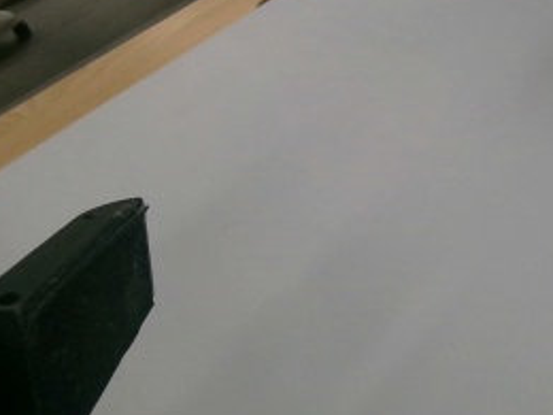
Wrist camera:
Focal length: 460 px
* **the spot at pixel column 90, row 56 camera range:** 1.410 m
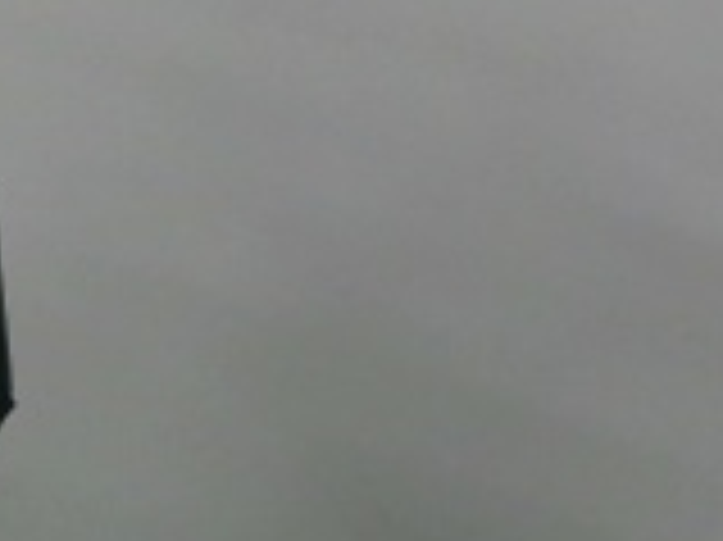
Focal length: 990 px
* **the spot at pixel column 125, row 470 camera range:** 0.139 m
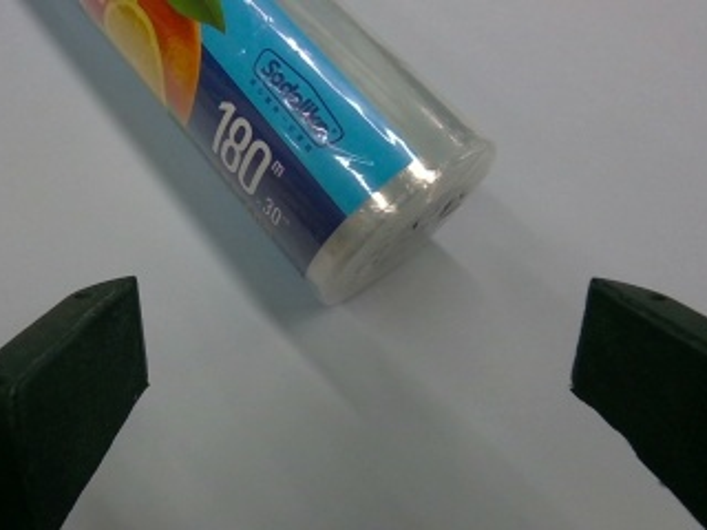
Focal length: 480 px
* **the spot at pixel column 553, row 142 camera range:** 0.194 m
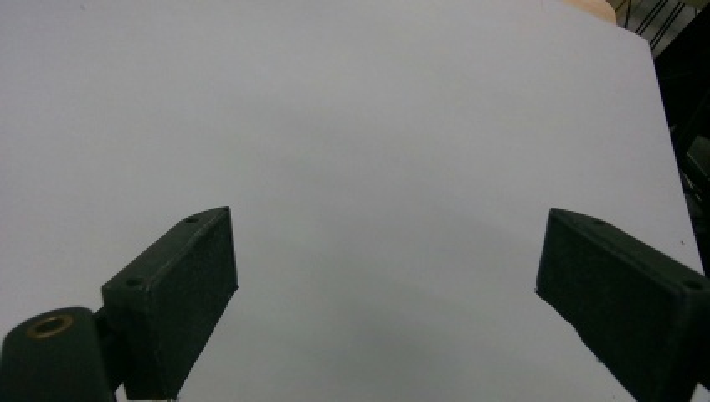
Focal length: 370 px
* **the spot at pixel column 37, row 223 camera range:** 0.132 m
